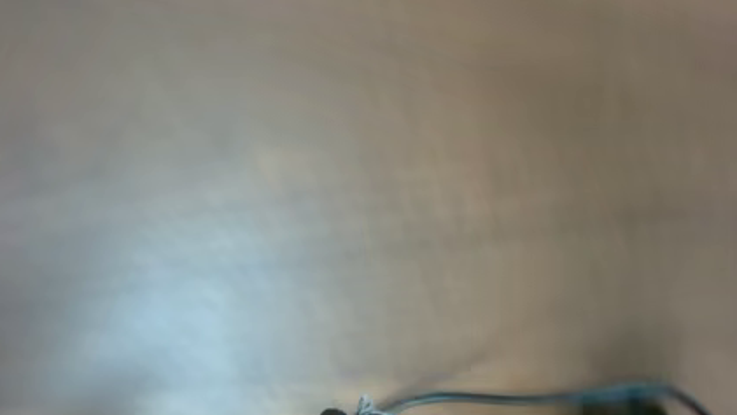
Which one is more in the foreground, the point at (629, 160) or the point at (445, 309)?
[A] the point at (629, 160) [B] the point at (445, 309)
Answer: B
Which one is more in the foreground, the point at (398, 354) or the point at (421, 74)?
[A] the point at (421, 74) [B] the point at (398, 354)
Answer: B
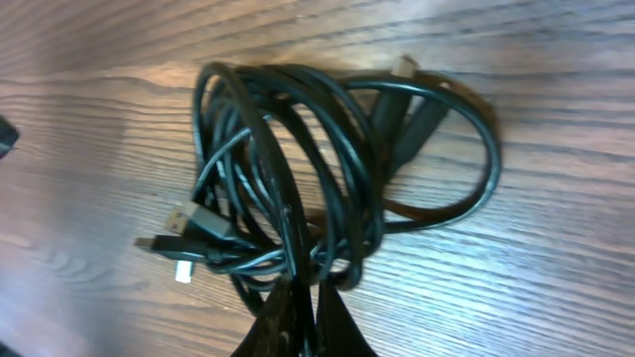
Which one is more in the foreground, the point at (595, 250) or the point at (397, 261)?
[A] the point at (595, 250) [B] the point at (397, 261)
Answer: A
Which one is more in the foreground, the point at (551, 42) or the point at (114, 113)?
[A] the point at (551, 42) [B] the point at (114, 113)
Answer: A
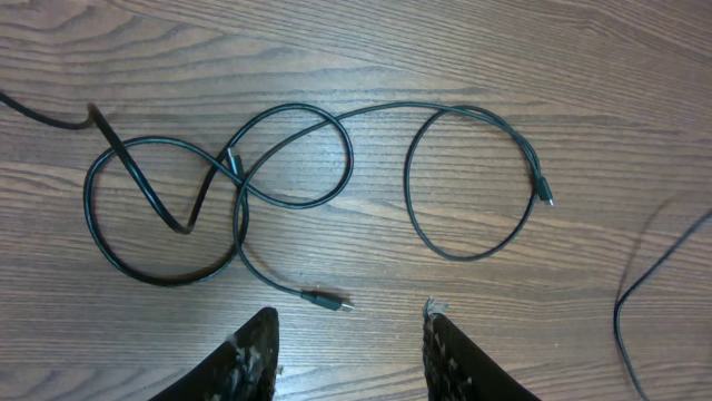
Which one is more in the foreground, the point at (577, 329) or the point at (456, 115)?
[A] the point at (577, 329) [B] the point at (456, 115)
Answer: B
Which one is more in the foreground, the point at (335, 99) or the point at (460, 292)?
[A] the point at (335, 99) [B] the point at (460, 292)
Answer: A
